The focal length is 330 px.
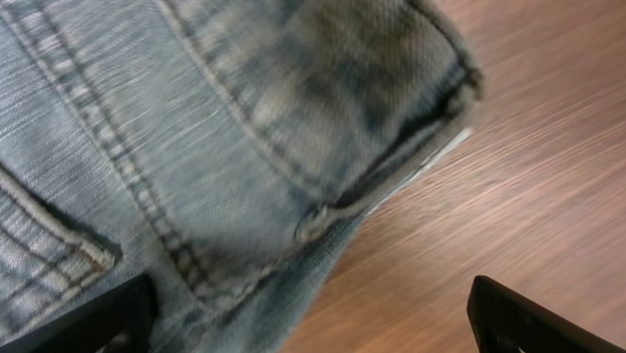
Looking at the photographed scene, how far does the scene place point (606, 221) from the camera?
8.76 inches

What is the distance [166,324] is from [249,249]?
46mm

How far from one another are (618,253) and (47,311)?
1.125 feet

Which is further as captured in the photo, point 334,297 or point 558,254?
point 558,254

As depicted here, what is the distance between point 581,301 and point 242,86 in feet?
0.897

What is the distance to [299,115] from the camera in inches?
5.50

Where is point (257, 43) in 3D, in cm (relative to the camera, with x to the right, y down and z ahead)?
(-2.2, -5.3, 12.9)

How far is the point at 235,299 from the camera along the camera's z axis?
14.3cm

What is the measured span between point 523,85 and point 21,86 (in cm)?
22.5

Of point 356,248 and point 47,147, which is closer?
point 47,147

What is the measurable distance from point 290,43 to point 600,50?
0.191 m

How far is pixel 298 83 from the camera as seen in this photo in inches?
5.42

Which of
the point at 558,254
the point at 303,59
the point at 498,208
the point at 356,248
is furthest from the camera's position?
the point at 558,254

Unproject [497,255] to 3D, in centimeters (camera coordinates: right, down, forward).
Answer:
(11.2, 4.8, 19.4)

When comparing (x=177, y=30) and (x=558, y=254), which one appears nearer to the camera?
(x=177, y=30)

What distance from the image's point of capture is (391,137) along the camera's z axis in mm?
153

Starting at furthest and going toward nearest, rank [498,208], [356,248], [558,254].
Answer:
[558,254]
[498,208]
[356,248]

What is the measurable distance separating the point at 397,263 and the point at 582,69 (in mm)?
160

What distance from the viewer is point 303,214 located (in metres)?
0.147

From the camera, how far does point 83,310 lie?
2.72 inches

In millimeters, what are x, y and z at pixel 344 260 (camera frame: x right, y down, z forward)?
(16, 41, 159)

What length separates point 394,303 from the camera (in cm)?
17.4

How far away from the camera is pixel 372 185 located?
0.153 m
